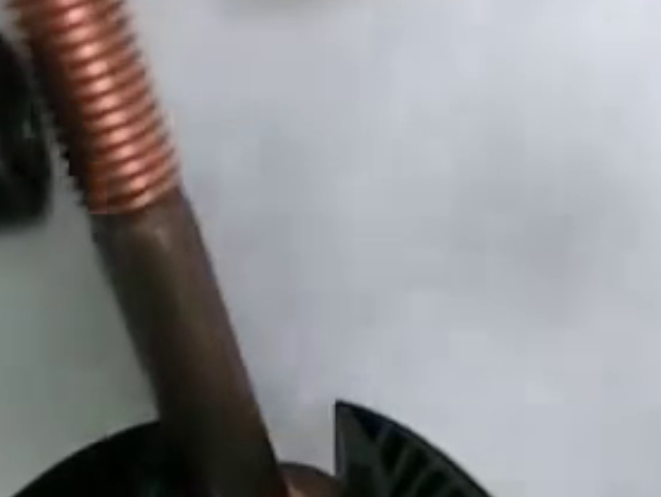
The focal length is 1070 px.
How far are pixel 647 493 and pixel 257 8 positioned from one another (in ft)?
0.277

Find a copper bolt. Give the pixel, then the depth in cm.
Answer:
(143, 219), 10.5 cm

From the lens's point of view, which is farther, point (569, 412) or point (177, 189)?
point (569, 412)

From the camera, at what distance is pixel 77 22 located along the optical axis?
0.314 ft

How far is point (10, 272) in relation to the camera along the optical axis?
11.7 centimetres

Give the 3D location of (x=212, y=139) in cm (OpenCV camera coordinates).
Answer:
(-1.2, -1.1, 11.1)

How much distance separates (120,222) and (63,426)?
0.037 meters

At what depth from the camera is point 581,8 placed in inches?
4.24

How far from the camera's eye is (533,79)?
0.111 m

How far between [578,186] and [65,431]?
67 millimetres

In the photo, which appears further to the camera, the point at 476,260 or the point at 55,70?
the point at 476,260

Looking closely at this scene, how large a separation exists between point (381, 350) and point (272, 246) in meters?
0.020

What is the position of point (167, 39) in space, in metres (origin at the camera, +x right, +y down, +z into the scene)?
(-0.016, -0.020, 0.105)

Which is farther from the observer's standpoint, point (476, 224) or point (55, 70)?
point (476, 224)

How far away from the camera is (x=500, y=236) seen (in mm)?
121

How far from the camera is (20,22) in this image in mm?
97

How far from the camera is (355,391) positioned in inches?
5.14

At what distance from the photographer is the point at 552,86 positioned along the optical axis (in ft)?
0.367
